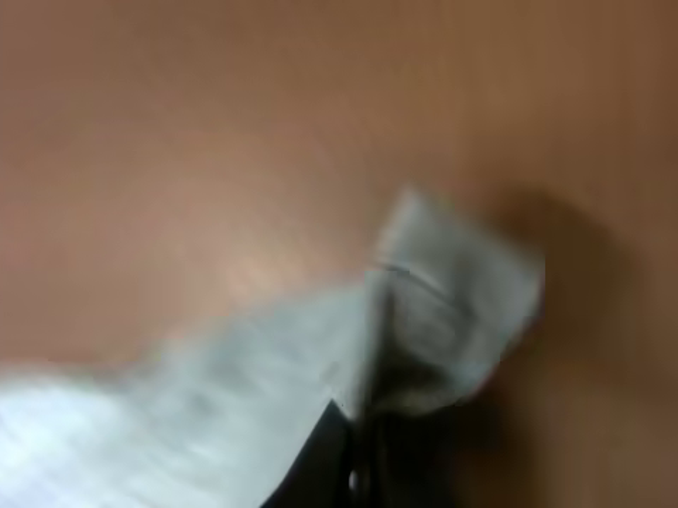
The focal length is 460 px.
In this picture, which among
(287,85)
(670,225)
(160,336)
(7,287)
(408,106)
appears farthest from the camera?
(7,287)

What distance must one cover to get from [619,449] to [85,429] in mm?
212

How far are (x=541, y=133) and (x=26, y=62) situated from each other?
0.840 ft

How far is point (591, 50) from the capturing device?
0.107m

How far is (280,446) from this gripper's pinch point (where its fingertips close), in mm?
71

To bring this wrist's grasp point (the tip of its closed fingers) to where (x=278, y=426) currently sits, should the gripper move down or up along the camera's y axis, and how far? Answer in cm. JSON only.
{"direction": "down", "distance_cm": 2.4}

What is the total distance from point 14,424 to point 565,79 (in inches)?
11.28

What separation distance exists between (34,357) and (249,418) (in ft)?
0.448

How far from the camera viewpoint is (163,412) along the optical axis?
0.183 m

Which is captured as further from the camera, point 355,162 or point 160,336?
point 160,336

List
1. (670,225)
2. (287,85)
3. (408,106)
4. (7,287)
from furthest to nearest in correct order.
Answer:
(7,287), (287,85), (408,106), (670,225)

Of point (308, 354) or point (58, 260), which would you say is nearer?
point (308, 354)

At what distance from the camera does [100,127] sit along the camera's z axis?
0.678 ft

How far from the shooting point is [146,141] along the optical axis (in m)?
0.191

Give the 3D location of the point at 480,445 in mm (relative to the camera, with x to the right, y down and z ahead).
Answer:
(37, 50, 118)

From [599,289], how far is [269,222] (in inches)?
3.99

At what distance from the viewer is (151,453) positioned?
0.618 ft

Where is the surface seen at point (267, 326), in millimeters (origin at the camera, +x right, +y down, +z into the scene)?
(-24, 25, 157)

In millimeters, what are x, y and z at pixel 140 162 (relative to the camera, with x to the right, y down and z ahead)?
(-81, -38, 192)

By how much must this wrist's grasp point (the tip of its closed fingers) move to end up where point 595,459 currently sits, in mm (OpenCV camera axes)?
(56, 14, 10)

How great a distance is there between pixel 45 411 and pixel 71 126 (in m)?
0.137

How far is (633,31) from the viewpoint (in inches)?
4.04

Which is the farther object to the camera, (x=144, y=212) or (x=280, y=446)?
(x=144, y=212)

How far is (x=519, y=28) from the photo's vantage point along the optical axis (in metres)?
0.116

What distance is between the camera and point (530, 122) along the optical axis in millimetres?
114

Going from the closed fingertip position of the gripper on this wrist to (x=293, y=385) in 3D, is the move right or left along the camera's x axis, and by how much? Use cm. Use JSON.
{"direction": "left", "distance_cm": 1.9}

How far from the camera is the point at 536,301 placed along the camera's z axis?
0.368 ft
